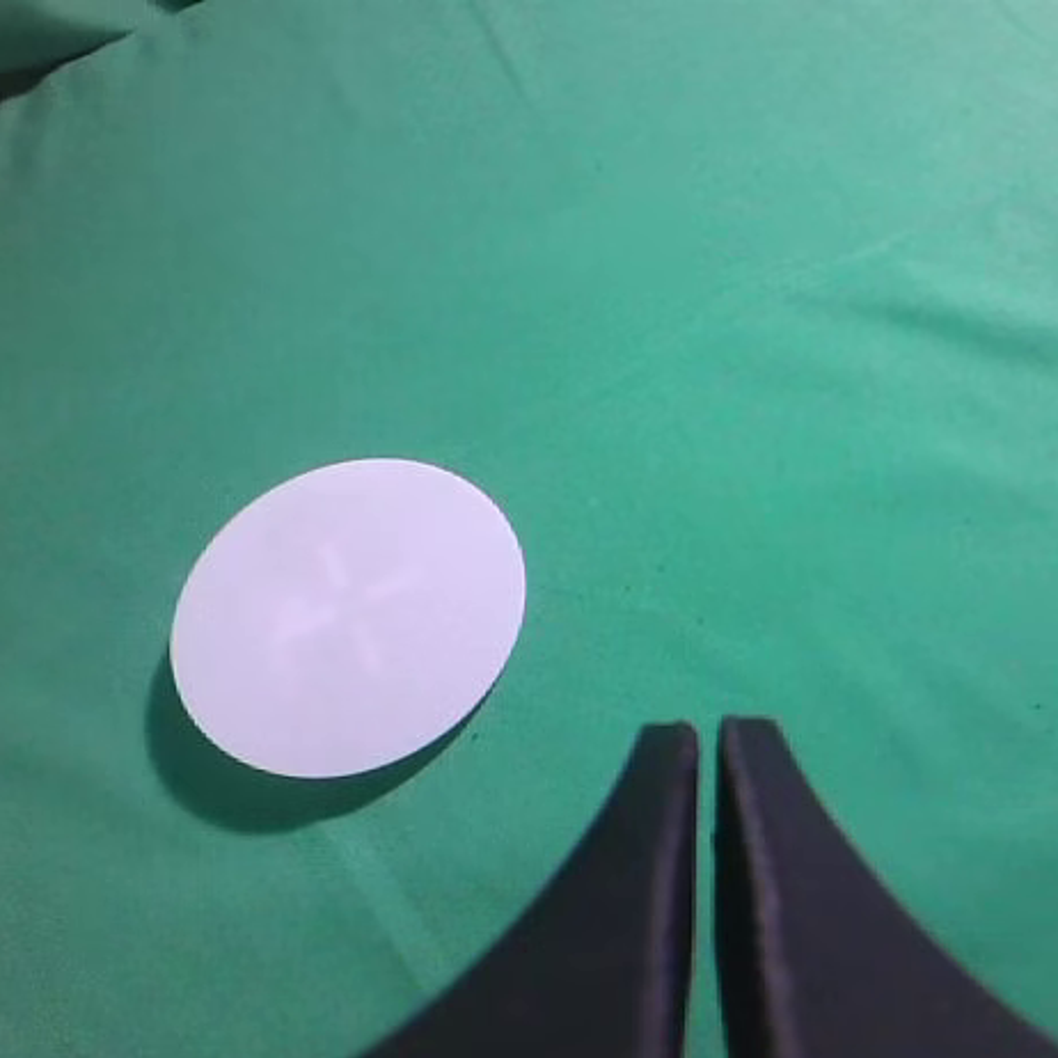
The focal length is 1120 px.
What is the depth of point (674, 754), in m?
0.107
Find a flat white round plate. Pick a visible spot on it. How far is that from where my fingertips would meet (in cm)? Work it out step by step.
Where the fingertips would meet: pixel (712, 808), depth ≈ 12.0 cm
Flat white round plate: pixel (351, 614), depth ≈ 38.2 cm
Forward = object depth − fingertip depth = 38.2 − 12.0 = 26.2 cm
Right of the fingertips ≈ -11.7 cm
Down from the fingertips ≈ 0.3 cm
Straight-line distance = √(forward² + right² + down²) = √(26.2² + (-11.7)² + 0.3²) = 28.7 cm
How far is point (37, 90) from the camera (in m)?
0.594
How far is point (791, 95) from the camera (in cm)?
47.7
